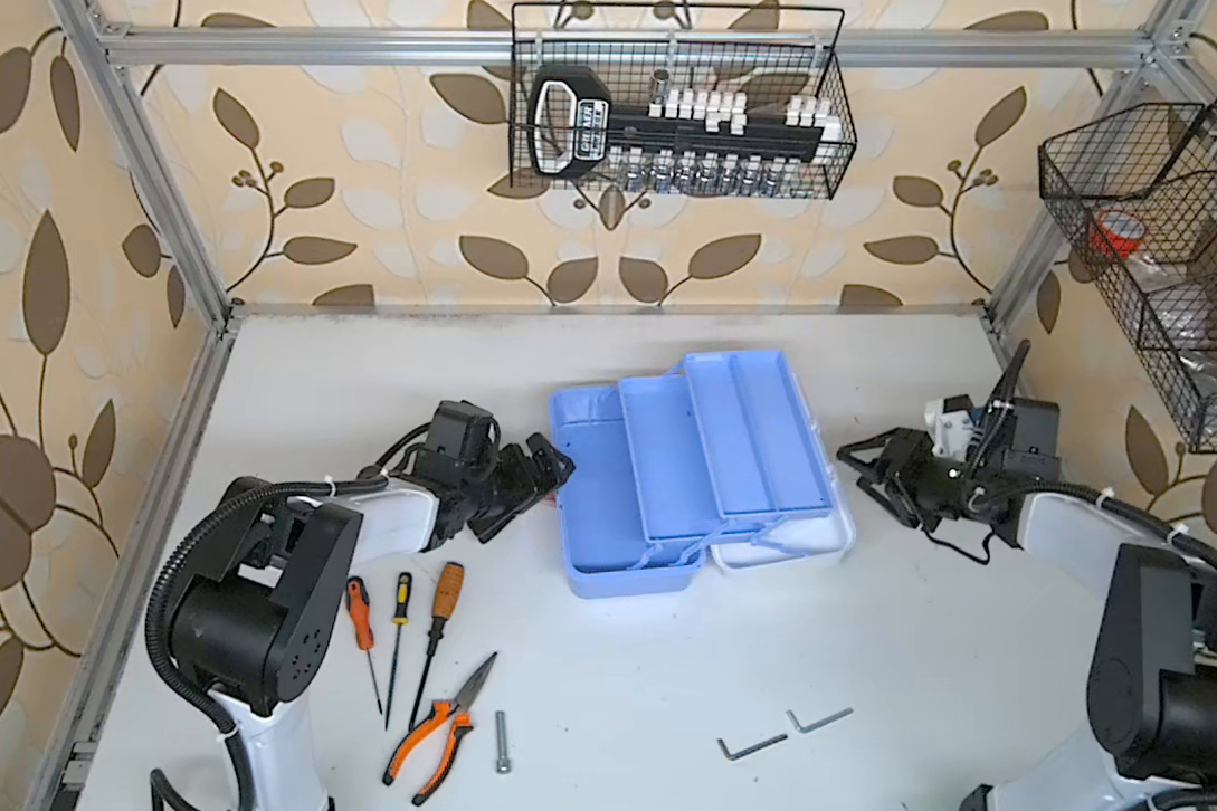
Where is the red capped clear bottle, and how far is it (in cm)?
(1121, 238), 82.1 cm
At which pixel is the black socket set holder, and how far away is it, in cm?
(683, 140), 85.2 cm
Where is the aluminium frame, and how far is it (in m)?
(1144, 55), 0.927 m
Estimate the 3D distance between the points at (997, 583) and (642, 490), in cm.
43.2
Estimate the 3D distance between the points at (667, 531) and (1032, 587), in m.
0.440
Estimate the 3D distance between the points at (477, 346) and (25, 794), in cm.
74.2
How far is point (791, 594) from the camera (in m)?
0.950
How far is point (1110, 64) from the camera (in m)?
0.942
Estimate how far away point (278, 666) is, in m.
0.499
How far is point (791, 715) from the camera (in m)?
0.858
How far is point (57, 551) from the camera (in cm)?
89.8
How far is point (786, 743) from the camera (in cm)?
84.4
